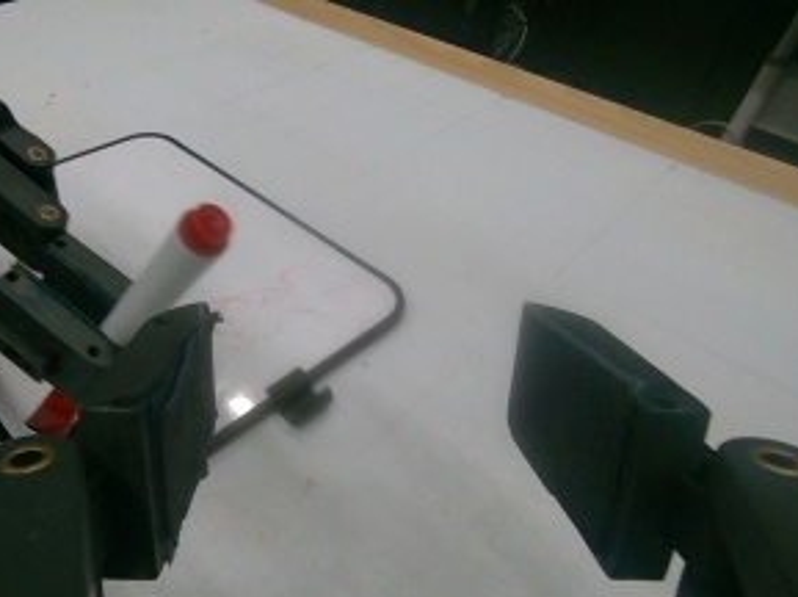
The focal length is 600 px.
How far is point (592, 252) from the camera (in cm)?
29.3
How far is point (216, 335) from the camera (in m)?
0.24
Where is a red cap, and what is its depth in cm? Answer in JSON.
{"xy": [205, 225], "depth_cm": 12.5}
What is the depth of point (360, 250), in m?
0.29
